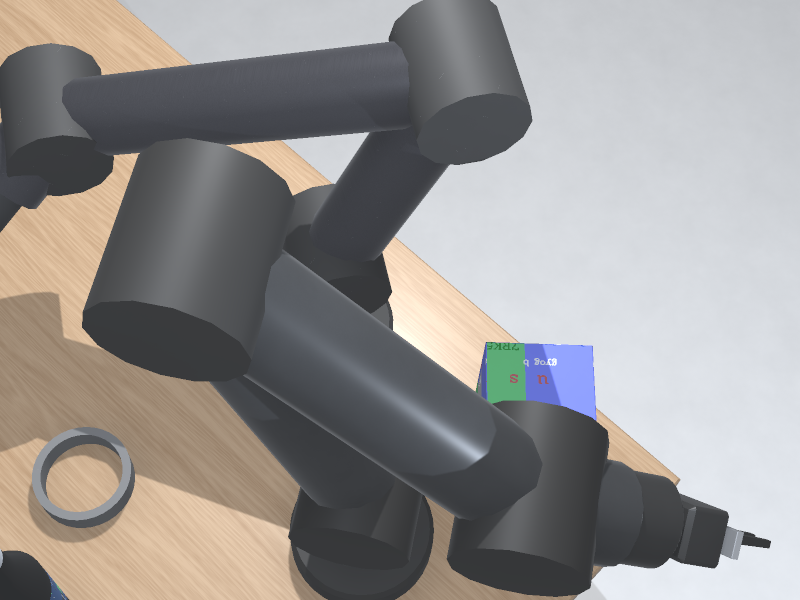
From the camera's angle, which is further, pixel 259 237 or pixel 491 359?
pixel 491 359

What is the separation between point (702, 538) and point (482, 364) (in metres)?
0.29

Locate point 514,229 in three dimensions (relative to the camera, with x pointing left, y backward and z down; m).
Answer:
(-0.190, -2.093, -0.117)

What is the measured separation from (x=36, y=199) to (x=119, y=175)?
299 millimetres

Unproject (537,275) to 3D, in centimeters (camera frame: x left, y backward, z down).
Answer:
(-22.4, -205.4, -4.0)

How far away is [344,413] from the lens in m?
0.78

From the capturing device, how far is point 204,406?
1240mm

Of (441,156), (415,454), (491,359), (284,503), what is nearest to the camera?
(415,454)

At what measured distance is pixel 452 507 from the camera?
2.790 ft

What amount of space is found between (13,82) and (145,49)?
0.41 meters

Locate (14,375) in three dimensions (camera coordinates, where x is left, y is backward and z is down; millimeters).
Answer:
(382, -1250, 75)

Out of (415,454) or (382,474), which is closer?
(415,454)

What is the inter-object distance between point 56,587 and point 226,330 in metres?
0.47

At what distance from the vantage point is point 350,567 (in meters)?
1.14

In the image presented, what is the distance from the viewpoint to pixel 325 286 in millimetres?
775

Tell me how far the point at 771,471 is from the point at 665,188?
0.52 metres

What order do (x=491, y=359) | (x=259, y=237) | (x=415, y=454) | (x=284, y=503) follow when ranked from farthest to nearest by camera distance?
(x=284, y=503), (x=491, y=359), (x=415, y=454), (x=259, y=237)

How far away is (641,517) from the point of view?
0.89 metres

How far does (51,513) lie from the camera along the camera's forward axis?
1.16m

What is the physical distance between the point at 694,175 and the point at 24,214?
4.009ft

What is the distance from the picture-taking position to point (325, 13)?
2.29 meters

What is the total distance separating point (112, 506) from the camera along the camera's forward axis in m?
1.17

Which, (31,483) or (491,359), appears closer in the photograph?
(491,359)
